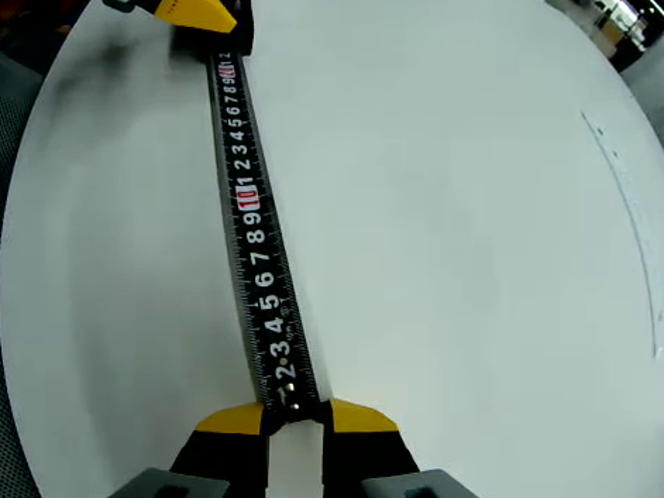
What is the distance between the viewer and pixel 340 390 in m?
0.130

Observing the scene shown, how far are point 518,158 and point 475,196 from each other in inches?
2.60

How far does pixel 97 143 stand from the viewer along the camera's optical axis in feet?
0.478

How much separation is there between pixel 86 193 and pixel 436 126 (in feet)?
0.754

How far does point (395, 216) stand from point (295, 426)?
0.385 feet

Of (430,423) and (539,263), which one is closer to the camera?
(430,423)

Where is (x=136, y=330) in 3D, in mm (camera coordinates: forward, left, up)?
(122, 96, -41)

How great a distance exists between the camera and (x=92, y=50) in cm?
17.2

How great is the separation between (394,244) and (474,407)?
4.04 inches

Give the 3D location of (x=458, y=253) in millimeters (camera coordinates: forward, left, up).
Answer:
(158, -72, -2)

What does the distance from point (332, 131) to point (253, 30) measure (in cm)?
9.8

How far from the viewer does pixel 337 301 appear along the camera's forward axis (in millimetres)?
141

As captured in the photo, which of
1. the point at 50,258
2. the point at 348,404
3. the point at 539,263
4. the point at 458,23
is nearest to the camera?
the point at 348,404

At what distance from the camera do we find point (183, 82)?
0.545ft

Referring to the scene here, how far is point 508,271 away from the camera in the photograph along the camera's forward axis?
0.161 metres

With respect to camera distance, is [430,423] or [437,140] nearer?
[430,423]

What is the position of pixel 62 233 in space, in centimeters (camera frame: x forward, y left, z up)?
(12.6, 16.2, 1.1)

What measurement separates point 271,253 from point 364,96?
12.6 cm

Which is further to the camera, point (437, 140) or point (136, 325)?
point (437, 140)

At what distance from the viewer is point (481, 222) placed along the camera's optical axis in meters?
0.166

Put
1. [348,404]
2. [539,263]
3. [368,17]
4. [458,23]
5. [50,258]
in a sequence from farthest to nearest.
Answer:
[458,23] > [368,17] > [539,263] > [50,258] > [348,404]

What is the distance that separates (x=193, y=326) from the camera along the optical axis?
0.127 meters

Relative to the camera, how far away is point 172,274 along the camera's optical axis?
132mm
